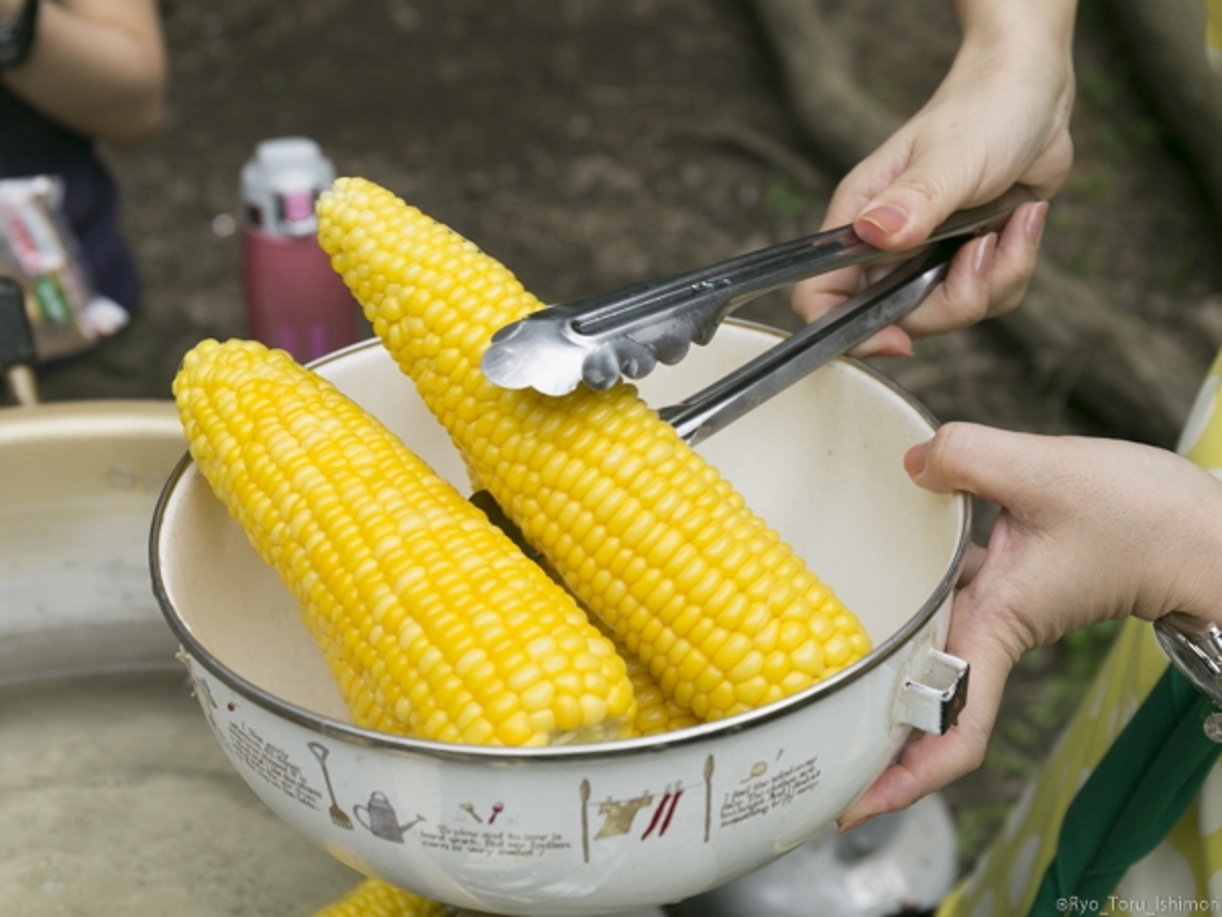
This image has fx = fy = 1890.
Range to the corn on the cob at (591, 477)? 53.3 centimeters
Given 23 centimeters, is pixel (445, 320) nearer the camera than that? no
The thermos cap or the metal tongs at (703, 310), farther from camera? the thermos cap
